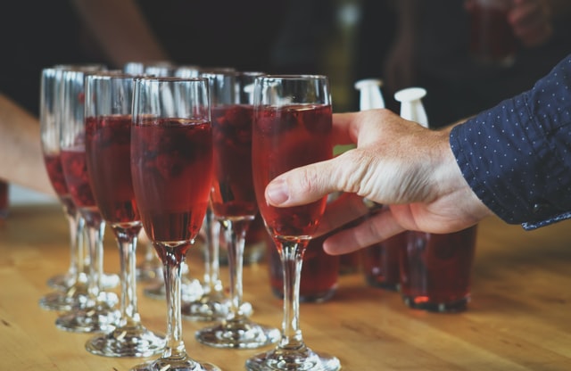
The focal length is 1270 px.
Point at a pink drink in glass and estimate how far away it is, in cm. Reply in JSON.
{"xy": [172, 178], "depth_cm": 83.3}
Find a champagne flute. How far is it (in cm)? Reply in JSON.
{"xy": [117, 204], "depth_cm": 91.9}
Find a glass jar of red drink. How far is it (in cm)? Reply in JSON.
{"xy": [437, 270], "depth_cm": 99.9}
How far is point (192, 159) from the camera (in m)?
0.84
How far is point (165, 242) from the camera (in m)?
0.85
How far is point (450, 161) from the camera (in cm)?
88.0
